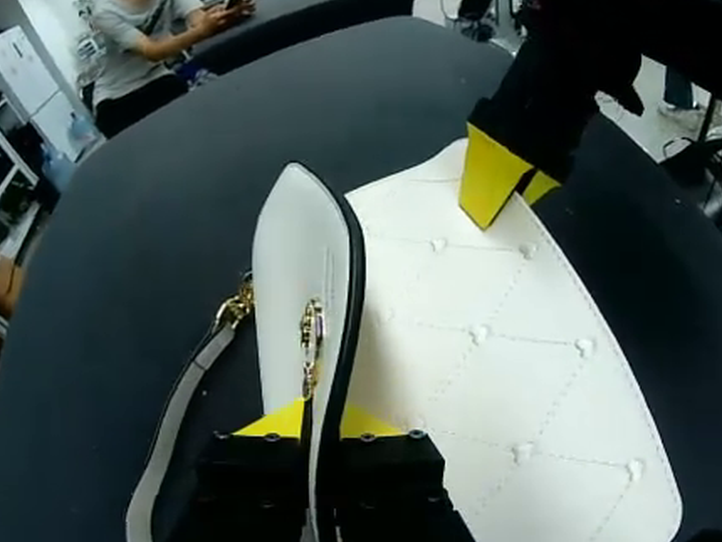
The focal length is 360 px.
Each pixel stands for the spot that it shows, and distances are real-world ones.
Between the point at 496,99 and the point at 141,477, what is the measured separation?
259 millimetres

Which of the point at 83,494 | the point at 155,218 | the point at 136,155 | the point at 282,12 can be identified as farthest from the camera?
the point at 282,12

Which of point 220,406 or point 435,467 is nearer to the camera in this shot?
point 435,467

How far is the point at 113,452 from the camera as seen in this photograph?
0.542 feet

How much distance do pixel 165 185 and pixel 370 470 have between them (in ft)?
1.19

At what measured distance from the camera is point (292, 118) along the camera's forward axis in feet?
1.13

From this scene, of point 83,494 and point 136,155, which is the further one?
point 136,155

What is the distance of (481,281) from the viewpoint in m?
0.14

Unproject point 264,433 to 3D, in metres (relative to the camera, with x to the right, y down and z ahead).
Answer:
(-0.026, 0.046, 0.089)

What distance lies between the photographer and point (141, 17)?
35.89 inches

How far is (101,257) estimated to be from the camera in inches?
11.40

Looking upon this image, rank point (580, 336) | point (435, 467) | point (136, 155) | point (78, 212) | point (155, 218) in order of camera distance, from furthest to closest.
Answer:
point (136, 155), point (78, 212), point (155, 218), point (580, 336), point (435, 467)

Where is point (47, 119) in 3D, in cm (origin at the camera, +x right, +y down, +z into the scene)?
(-352.2, -180.3, 260.8)

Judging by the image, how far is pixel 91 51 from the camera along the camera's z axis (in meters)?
2.96

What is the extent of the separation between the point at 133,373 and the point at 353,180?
211 millimetres

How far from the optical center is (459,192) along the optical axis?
0.15 m

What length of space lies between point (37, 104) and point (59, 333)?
444.7 cm

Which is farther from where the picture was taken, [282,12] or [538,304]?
[282,12]

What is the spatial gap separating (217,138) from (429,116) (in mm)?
236

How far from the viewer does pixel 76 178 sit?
0.47 meters

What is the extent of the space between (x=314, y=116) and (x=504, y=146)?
0.26 meters

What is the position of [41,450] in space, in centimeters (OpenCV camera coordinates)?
(-25.3, 14.8, 17.0)

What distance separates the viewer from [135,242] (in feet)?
0.94
